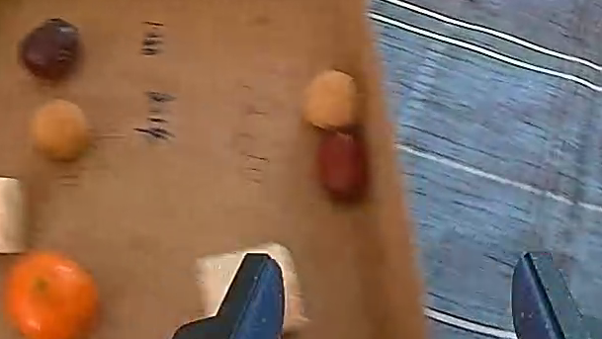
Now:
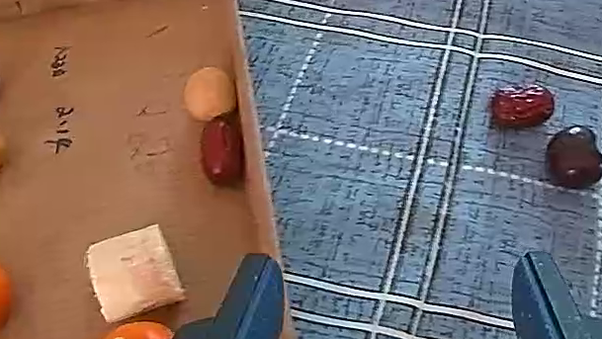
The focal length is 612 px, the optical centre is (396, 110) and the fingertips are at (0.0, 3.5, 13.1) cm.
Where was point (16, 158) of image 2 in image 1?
[100, 145]
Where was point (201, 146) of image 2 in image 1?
[318, 156]
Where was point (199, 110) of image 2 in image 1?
[318, 116]
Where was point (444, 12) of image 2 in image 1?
[563, 38]
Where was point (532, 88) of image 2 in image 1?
out of view
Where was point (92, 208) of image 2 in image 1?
[190, 212]
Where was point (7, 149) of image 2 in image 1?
[91, 134]
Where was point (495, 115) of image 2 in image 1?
out of view
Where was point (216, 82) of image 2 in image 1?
[341, 88]
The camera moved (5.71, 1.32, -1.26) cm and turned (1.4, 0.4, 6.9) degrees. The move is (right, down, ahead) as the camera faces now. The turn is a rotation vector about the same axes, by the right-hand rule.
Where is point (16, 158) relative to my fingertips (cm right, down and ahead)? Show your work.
In image 1: (100, 145)
Lens distortion: too large to triangulate
Depth ≈ 25.6 cm
Right of the camera ≈ -18.5 cm
Down from the camera ≈ 2.3 cm
Offset = (right, down, depth) − fingertips = (-18.5, 2.3, 25.6) − (0.0, 3.5, 13.1) = (-18.5, -1.2, 12.5) cm
If I closed now, would that point be between the fingertips? no
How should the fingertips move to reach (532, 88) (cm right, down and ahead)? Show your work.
In image 1: out of view, so can't triangulate
Depth ≈ 28.8 cm
Right of the camera = (x − centre x) × depth ÷ focal length = (532 − 396) × 28.8 ÷ 612 = 6.4 cm
Down from the camera = (y − centre y) × depth ÷ focal length = (88 − 110) × 28.8 ÷ 612 = -1.0 cm
Offset = (right, down, depth) − fingertips = (6.4, -1.0, 28.8) − (0.0, 3.5, 13.1) = (6.4, -4.5, 15.7) cm
If I closed now, would that point be between the fingertips? no
